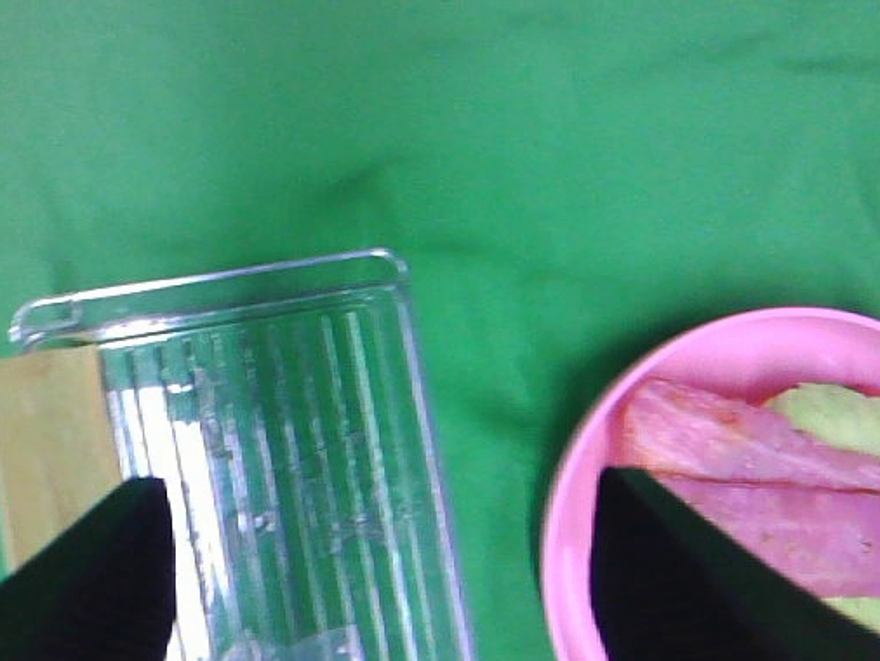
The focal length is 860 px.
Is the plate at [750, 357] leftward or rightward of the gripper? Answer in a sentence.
Aligning the TCP with the plate at [750, 357] requires a shift to the right.

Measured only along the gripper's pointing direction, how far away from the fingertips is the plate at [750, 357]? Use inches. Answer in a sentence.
Along where the gripper points, the separation between its tips and the plate at [750, 357] is 8.8 inches.

